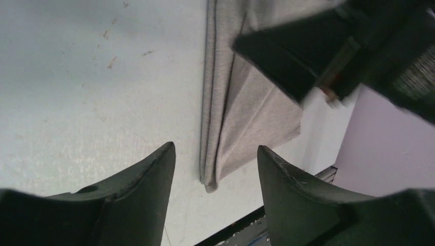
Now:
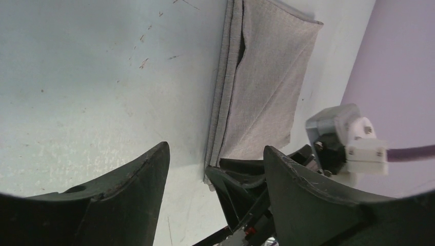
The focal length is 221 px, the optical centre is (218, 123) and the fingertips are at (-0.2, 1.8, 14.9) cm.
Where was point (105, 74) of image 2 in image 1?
[65, 78]
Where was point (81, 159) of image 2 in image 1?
[51, 170]
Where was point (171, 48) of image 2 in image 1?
[143, 43]
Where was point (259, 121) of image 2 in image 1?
[262, 114]
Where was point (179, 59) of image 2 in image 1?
[156, 54]
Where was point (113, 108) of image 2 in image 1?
[81, 115]
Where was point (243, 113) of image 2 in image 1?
[242, 108]
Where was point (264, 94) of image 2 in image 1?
[264, 85]
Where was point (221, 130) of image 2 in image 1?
[216, 129]
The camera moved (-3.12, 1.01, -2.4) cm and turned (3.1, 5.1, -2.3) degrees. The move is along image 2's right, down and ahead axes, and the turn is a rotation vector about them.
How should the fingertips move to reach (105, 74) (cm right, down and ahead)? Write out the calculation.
Same point in image 1: (65, 78)
Lens distortion: small
With the camera's turn undone = (65, 78) rotated by (-3.1, -5.1, 2.3) degrees = (38, 81)
Disparity in x = 38 - 105 = -67 px
Pixels from centre = 38 - 218 = -180 px
Depth = (focal length * move right - pixels from centre * move ahead) / disparity = (221 * (-3.12) - (-180) * (-2.4)) / (-67) = (-689.52 - 432) / (-67) = -1121.52 / (-67) = 16.7 cm
Right of the camera = (x - centre x) * depth / focal length = (105 - 218) * 16.7 / 221 = -8.5 cm
Down from the camera = (y - centre y) * depth / focal length = (74 - 123) * 16.7 / 221 = -3.7 cm
Offset = (right, down, depth) - fingertips = (-8.5, -3.7, 16.7) - (-0.2, 1.8, 14.9) = (-8.3, -5.5, 1.8) cm
Is that point where the fingertips would close? no
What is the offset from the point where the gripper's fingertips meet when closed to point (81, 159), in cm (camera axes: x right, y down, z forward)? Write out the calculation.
Same point in image 1: (51, 170)
Lens distortion: small
With the camera's turn undone = (51, 170) rotated by (-3.1, -5.1, 2.3) degrees = (13, 179)
Disparity in x = 13 - 81 = -68 px
Pixels from centre = 13 - 218 = -205 px
Depth = (focal length * move right - pixels from centre * move ahead) / disparity = (221 * (-3.12) - (-205) * (-2.4)) / (-68) = (-689.52 - 492) / (-68) = -1181.52 / (-68) = 17.4 cm
Right of the camera = (x - centre x) * depth / focal length = (81 - 218) * 17.4 / 221 = -10.8 cm
Down from the camera = (y - centre y) * depth / focal length = (159 - 123) * 17.4 / 221 = 2.8 cm
Offset = (right, down, depth) - fingertips = (-10.8, 2.8, 17.4) - (-0.2, 1.8, 14.9) = (-10.6, 1.0, 2.5) cm
Is that point where the fingertips would close? no
